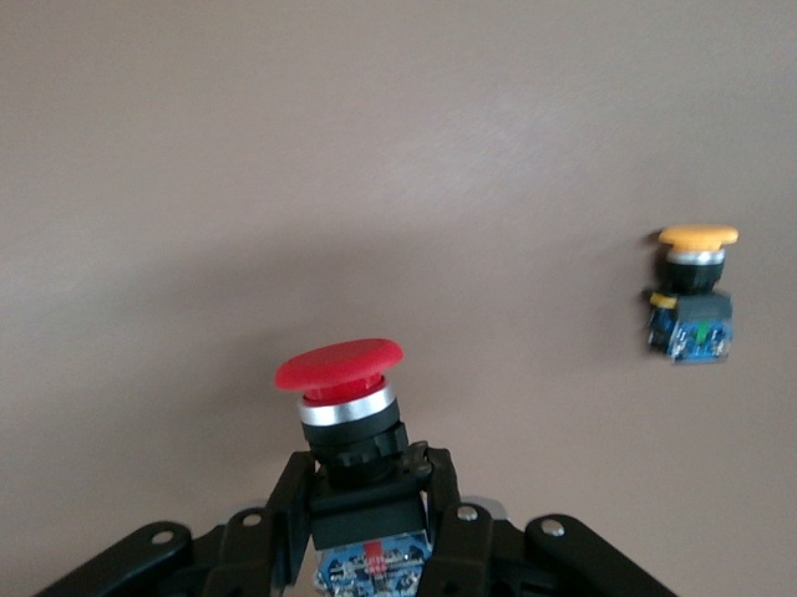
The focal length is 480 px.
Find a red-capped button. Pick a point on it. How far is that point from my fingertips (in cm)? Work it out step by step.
Where the fingertips would meet: pixel (369, 475), depth: about 16.4 cm
Red-capped button: pixel (336, 373), depth: about 13.5 cm
Ahead = object depth - fingertip depth = 13.5 - 16.4 = -2.9 cm
Right of the fingertips: about -0.7 cm
Down from the fingertips: about -3.9 cm
Straight-line distance = sqrt(ahead^2 + right^2 + down^2) = sqrt((-2.9)^2 + (-0.7)^2 + (-3.9)^2) = 4.9 cm
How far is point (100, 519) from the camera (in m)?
0.32
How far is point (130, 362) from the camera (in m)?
0.30
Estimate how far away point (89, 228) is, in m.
0.28
